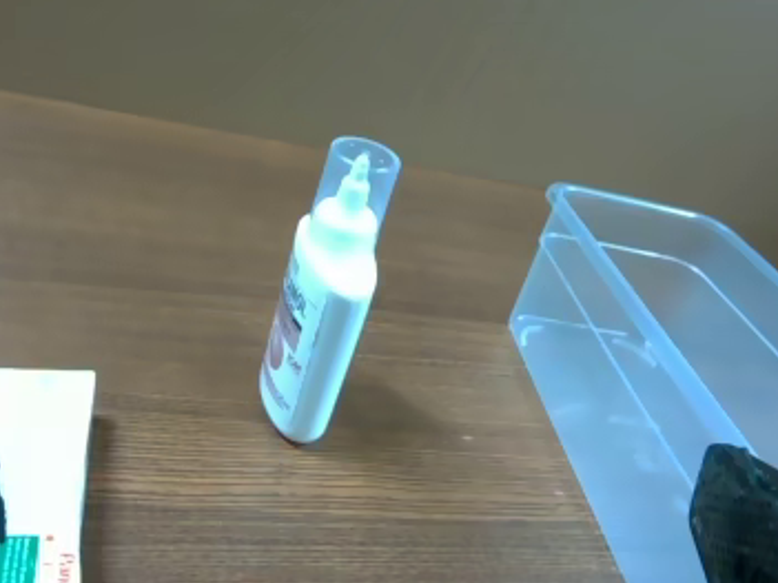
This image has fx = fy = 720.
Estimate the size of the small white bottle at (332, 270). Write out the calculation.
Physical size ~ 14.1 cm
Opposite edges: (290, 439), (366, 138)
Apparent size = sqrt((366 - 290)**2 + (439 - 138)**2) = 310 px
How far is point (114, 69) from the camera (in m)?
0.56
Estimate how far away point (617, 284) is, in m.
0.35
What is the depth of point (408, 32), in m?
0.58
